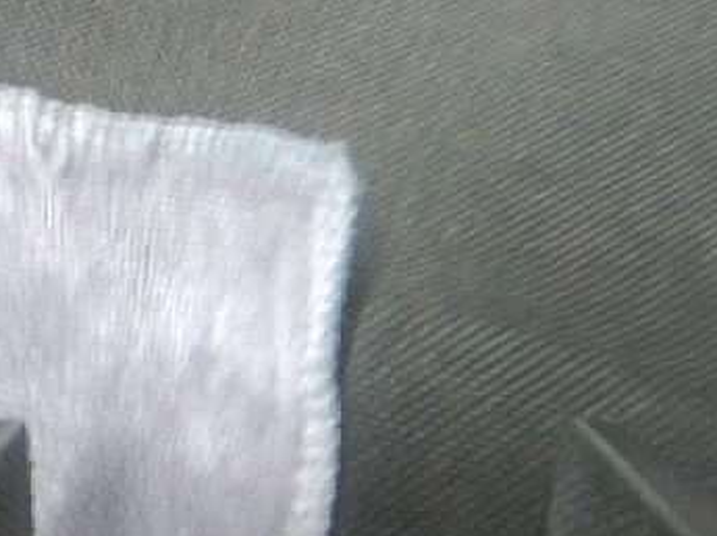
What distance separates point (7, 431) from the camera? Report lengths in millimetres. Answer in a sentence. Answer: The camera is separated from point (7, 431) by 109 mm.
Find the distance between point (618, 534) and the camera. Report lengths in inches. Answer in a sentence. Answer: Point (618, 534) lies at roughly 4.1 in from the camera.
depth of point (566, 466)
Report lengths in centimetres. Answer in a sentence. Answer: The distance from the camera to point (566, 466) is 11.9 cm.
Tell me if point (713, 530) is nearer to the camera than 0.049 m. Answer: no
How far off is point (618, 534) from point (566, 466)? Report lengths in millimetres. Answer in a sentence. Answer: The direct distance between point (566, 466) and point (618, 534) works out to 16 mm.
